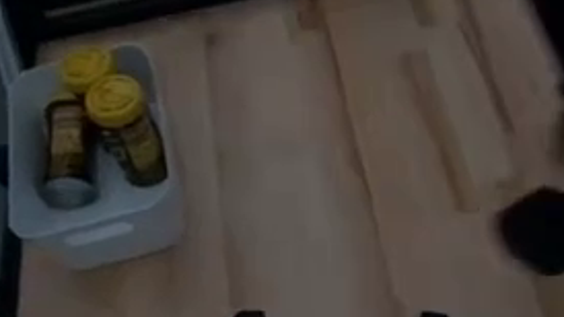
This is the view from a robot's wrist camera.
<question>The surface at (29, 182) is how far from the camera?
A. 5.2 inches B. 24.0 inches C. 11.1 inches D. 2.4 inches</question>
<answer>B.</answer>
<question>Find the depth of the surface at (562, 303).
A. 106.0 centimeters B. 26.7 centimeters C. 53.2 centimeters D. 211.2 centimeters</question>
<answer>C.</answer>
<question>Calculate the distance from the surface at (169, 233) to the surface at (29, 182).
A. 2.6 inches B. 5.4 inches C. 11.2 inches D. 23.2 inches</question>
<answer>B.</answer>
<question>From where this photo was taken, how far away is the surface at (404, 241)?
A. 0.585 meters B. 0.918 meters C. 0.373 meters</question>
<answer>A.</answer>
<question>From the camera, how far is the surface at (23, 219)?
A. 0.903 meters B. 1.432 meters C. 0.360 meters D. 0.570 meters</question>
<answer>D.</answer>
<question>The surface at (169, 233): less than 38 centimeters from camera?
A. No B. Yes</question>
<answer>A.</answer>
